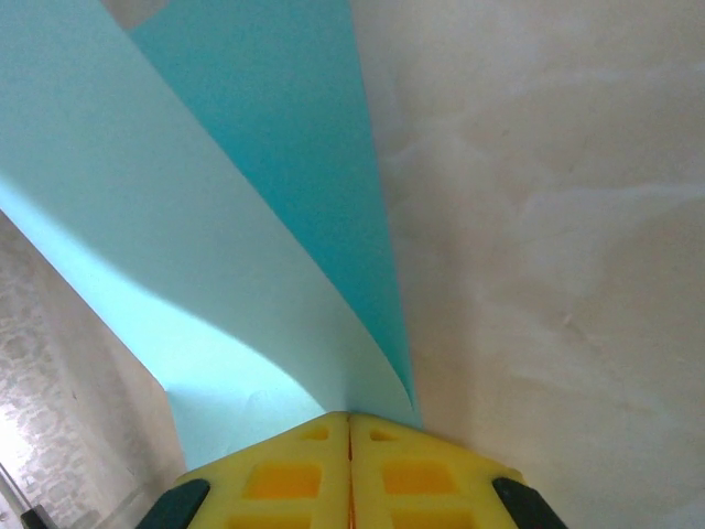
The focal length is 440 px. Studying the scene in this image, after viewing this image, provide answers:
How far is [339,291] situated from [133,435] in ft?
0.49

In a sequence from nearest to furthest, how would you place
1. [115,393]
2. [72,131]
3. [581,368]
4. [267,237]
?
1. [581,368]
2. [267,237]
3. [72,131]
4. [115,393]

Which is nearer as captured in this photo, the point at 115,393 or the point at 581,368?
the point at 581,368

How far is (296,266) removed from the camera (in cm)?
8.4

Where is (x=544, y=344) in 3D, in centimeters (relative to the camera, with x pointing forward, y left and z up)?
(6.0, -2.7, -1.0)

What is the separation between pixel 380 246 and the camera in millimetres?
71

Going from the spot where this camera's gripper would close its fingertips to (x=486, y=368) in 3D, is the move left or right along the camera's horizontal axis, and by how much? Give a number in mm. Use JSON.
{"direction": "right", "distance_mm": 20}

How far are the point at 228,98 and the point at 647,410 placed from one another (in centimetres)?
8.2

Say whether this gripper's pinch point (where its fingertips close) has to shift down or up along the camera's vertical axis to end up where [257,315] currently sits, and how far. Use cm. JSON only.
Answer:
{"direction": "up", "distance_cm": 2.5}

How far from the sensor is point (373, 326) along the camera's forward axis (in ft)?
0.25

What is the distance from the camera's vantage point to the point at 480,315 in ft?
0.21

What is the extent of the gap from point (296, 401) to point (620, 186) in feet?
0.25

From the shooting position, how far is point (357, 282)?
76 millimetres

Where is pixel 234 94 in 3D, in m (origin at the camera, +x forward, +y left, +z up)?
(0.079, 0.022, 0.032)

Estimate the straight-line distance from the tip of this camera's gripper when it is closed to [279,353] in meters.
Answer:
0.02

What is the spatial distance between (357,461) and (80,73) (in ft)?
0.35

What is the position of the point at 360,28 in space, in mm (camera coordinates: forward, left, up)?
(64, -1, 36)

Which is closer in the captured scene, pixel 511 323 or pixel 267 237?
pixel 511 323

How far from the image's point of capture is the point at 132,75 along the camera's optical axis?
0.09m

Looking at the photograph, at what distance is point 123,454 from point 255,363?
137 millimetres

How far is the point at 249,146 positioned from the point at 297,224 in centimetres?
1.8

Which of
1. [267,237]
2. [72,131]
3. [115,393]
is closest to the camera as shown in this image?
[267,237]

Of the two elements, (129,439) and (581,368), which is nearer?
(581,368)

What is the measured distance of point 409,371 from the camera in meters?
0.08

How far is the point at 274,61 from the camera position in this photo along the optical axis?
71 millimetres

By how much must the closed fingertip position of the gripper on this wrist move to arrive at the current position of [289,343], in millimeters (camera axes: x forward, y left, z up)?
(-1, 14, 20)

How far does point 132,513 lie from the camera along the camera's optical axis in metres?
0.21
